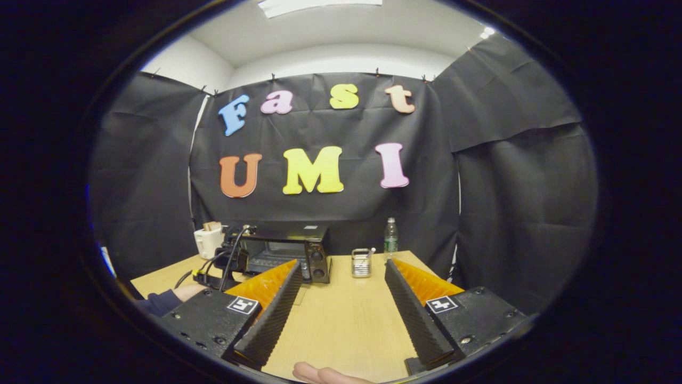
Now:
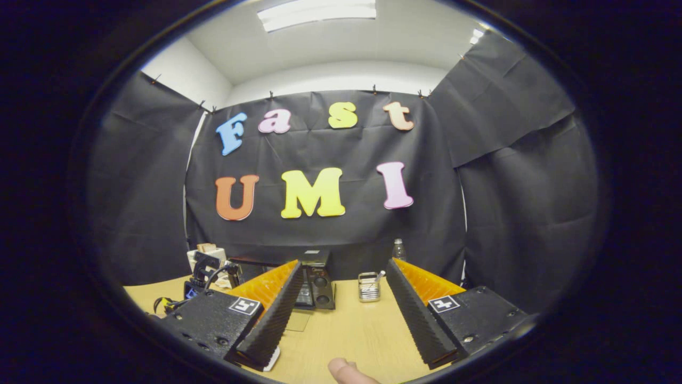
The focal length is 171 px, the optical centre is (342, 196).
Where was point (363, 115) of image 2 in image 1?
[364, 97]
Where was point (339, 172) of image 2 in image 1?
[339, 151]
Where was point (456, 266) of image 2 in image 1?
[448, 249]
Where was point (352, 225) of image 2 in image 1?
[350, 201]
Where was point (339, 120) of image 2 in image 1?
[340, 101]
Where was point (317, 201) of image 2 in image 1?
[317, 178]
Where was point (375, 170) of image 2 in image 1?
[374, 150]
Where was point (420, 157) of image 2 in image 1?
[418, 140]
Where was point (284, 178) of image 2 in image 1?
[286, 156]
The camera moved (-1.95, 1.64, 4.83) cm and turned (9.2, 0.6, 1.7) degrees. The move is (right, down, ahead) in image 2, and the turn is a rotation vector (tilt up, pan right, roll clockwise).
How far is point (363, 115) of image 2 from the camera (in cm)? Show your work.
Same point in image 1: (364, 97)
Lens distortion: too large to triangulate
Depth by eye ~ 103.8 cm
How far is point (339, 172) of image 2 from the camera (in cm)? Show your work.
Same point in image 1: (339, 151)
Lens distortion: small
With the camera's turn undone = (339, 151) rotated by (-9.2, -0.6, -1.7) degrees = (336, 180)
Disparity in y = 180 - 172 = 8 px, too small to triangulate
Depth by eye ~ 95.9 cm
